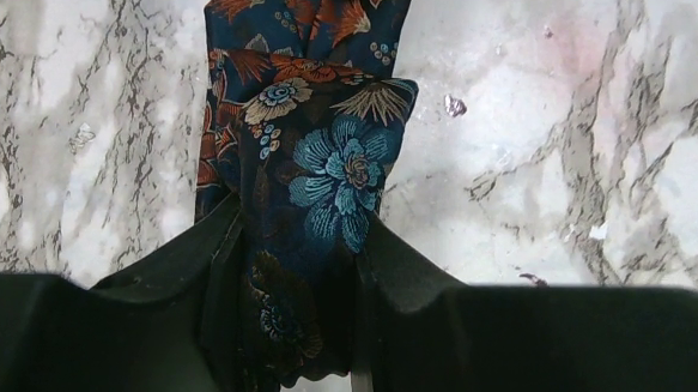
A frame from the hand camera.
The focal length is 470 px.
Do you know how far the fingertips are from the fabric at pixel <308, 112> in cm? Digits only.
4.4
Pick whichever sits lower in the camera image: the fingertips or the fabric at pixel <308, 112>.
the fingertips
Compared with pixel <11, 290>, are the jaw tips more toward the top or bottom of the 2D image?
top
